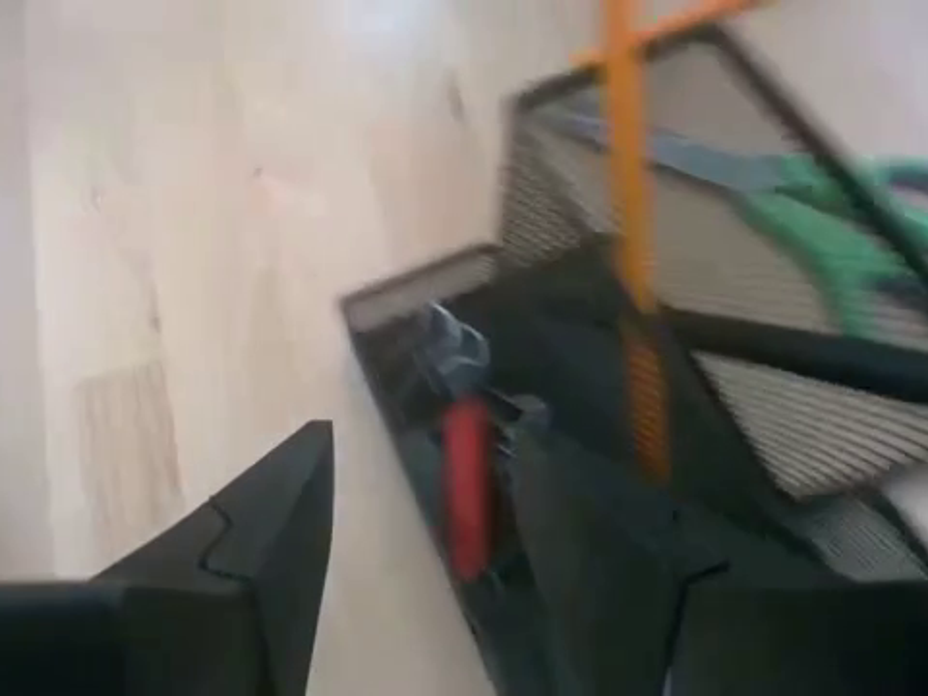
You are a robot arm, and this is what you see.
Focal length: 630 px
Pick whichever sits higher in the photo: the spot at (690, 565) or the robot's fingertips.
the robot's fingertips
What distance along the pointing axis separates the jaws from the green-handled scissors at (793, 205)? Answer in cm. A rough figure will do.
13
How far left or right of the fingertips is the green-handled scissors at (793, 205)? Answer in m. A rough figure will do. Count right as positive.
0.14
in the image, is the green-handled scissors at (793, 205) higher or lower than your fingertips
higher
